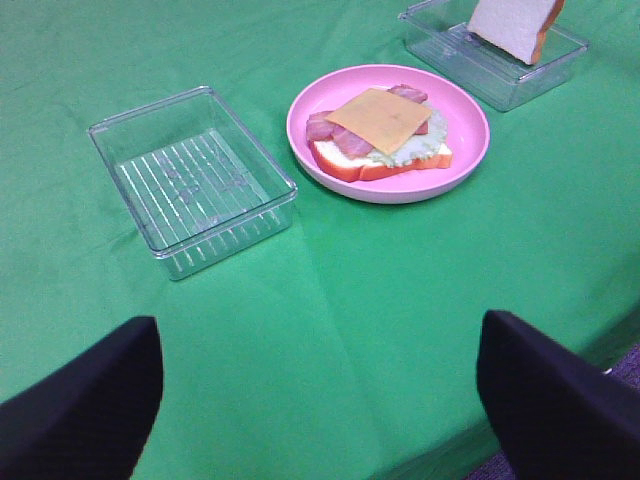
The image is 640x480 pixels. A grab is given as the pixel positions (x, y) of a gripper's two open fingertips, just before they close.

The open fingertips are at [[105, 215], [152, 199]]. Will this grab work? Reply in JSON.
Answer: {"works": true}

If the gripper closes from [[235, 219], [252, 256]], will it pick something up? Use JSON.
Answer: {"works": true}

